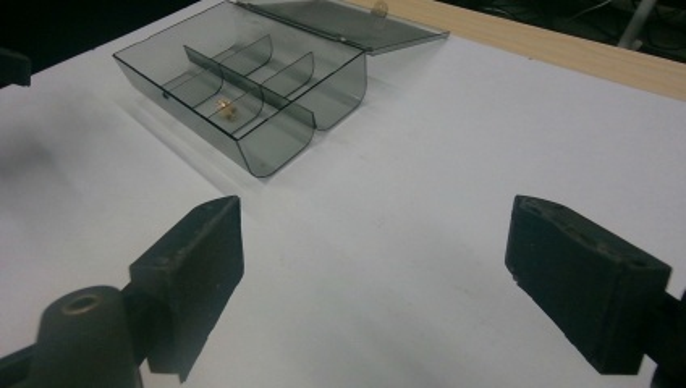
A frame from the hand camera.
Q1. From where the camera sits, does the spot at pixel column 432, row 233 lie nearer than the spot at pixel column 568, row 367? True or false?
A1. False.

Q2. From where the camera sits, does the spot at pixel column 562, row 131 lie nearer than the spot at pixel column 38, row 283? True or false?
A2. False.

Q3. From where the camera sits, does the spot at pixel column 227, row 309 lie nearer than the spot at pixel column 308, row 110? True or false?
A3. True.

Q4. Give the depth of the box at column 340, row 91 relative to the camera. Roughly is fine.
A4. Around 26 cm.

Q5. depth from camera for the spot at pixel column 626, row 177
Roughly is fine.
A5. Around 22 cm.

Q6. Now find how far the spot at pixel column 626, row 177 is from the box at column 340, row 91. Roughly is fine.
A6. Around 19 cm.

